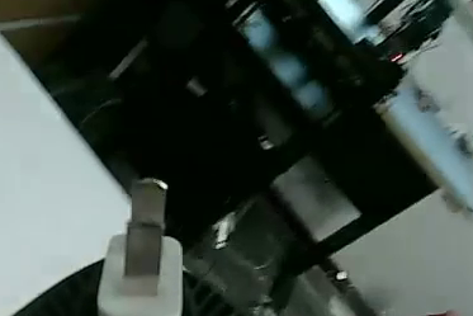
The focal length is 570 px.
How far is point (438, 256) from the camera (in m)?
2.137
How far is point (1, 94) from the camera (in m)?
0.465
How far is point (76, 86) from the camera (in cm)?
166.7
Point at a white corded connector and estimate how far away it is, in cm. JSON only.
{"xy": [141, 279], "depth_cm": 11.2}
